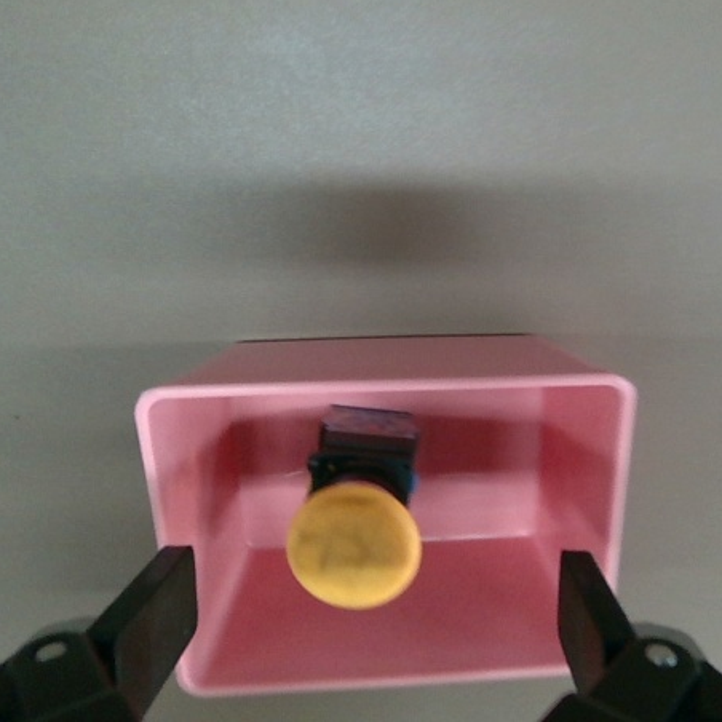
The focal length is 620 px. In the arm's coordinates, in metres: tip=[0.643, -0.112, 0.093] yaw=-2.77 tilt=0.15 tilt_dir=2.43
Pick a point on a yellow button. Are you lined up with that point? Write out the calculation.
Yellow button: pixel (355, 543)
Going straight down, the gripper lands at: (382, 542)
Offset right in the picture ≈ -0.008 m
Offset up in the picture ≈ 0.000 m
Picture right, in the arm's axes = (cos(yaw), sin(yaw)) = (cos(-2.77), sin(-2.77)) = (-0.932, -0.363)
Picture up, in the arm's axes = (-sin(yaw), cos(yaw)) = (0.363, -0.932)
Move = offset right · picture right + offset up · picture up = -0.008 · (-0.932, -0.363) + 0.000 · (0.363, -0.932) = (0.007, 0.003) m
Target = tip + move = (0.643, -0.112) + (0.007, 0.003) = (0.650, -0.109) m
Length of the move = √(0.007² + 0.003²) = 0.008 m
Lined up (within 0.02 m)? 0.008 < 0.02, so yes
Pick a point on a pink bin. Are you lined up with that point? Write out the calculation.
Pink bin: pixel (602, 451)
Going straight down, the gripper lands at: (382, 542)
Offset right in the picture ≈ 0.072 m
Offset up in the picture ≈ 0.014 m
Picture right, in the arm's axes = (cos(yaw), sin(yaw)) = (cos(-2.77), sin(-2.77)) = (-0.932, -0.363)
Picture up, in the arm's axes = (-sin(yaw), cos(yaw)) = (0.363, -0.932)
Move = offset right · picture right + offset up · picture up = 0.072 · (-0.932, -0.363) + 0.014 · (0.363, -0.932) = (-0.062, -0.039) m
Target = tip + move = (0.643, -0.112) + (-0.062, -0.039) = (0.581, -0.151) m
Length of the move = √((-0.062)² + (-0.039)²) = 0.073 m
Lined up (within 0.02 m)? 0.073 ≥ 0.02, so no
